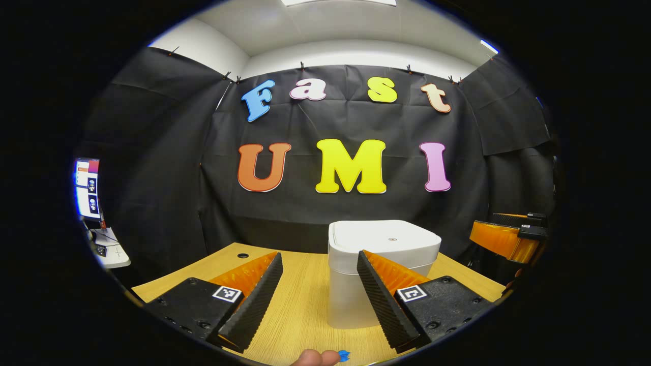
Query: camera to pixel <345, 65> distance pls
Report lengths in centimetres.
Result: 80.6 cm
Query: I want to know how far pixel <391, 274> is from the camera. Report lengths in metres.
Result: 0.097 m
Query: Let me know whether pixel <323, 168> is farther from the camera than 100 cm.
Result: no
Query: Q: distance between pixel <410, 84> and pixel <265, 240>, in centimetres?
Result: 141.0 cm
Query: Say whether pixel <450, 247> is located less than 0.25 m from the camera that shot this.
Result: no
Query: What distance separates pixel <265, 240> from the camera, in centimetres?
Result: 73.7 cm
